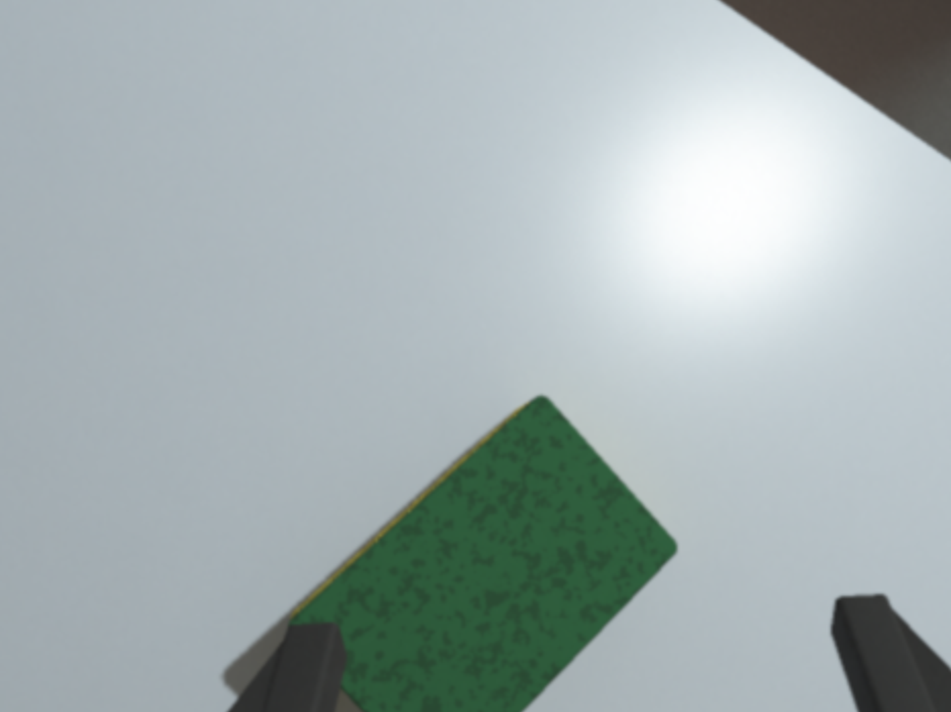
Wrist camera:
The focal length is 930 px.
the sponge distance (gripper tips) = 5.6 in.
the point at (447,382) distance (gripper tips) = 7.4 in.
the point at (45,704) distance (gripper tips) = 8.6 in.
